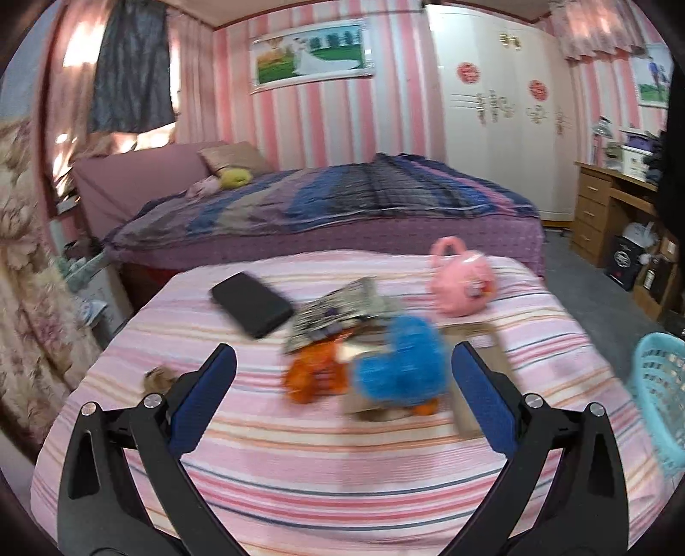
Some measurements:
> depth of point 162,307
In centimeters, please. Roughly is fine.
39 centimeters
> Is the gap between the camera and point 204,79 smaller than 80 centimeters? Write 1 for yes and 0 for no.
0
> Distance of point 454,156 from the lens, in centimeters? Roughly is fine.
193 centimeters
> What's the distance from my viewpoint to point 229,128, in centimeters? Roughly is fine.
253 centimeters
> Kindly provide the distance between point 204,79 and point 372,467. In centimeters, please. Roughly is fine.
335 centimeters
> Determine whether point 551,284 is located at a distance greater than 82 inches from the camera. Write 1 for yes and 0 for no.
0
